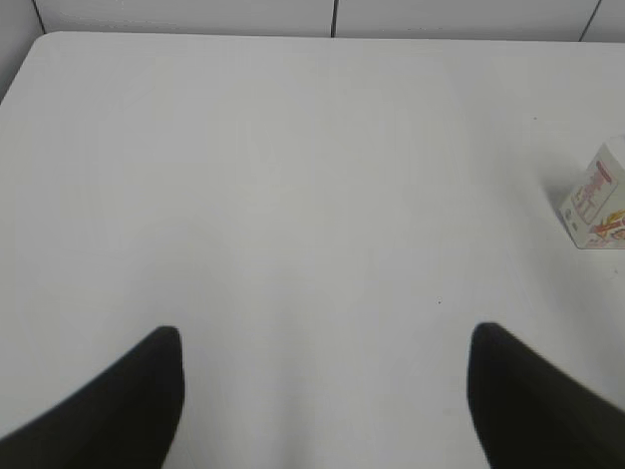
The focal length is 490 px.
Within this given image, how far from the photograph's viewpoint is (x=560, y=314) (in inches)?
14.58

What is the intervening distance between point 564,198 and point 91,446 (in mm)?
468

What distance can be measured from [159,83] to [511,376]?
1.750ft

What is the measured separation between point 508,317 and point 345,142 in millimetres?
231

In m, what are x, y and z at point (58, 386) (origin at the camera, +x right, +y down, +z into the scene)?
(-0.159, 0.095, 0.315)

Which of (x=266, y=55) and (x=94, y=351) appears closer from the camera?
(x=94, y=351)

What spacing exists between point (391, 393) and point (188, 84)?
1.313 feet

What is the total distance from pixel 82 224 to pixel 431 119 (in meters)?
0.360

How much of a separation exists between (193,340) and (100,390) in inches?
10.22

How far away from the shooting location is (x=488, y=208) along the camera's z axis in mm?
442

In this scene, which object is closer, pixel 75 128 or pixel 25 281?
pixel 25 281

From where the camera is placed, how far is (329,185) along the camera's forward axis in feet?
1.481

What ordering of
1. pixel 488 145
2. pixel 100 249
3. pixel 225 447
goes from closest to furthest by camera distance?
pixel 225 447
pixel 100 249
pixel 488 145

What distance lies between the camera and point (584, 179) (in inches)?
15.88

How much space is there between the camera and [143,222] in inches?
16.07

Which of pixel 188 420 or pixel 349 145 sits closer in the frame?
pixel 188 420

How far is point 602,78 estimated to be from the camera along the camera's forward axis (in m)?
0.605

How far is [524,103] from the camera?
0.558 m

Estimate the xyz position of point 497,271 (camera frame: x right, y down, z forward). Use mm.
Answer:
(149, 30, 394)

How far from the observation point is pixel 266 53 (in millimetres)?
602

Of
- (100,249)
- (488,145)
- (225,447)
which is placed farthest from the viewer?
(488,145)

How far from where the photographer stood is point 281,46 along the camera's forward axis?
2.018ft

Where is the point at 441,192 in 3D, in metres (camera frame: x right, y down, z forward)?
(0.120, -0.039, 0.453)
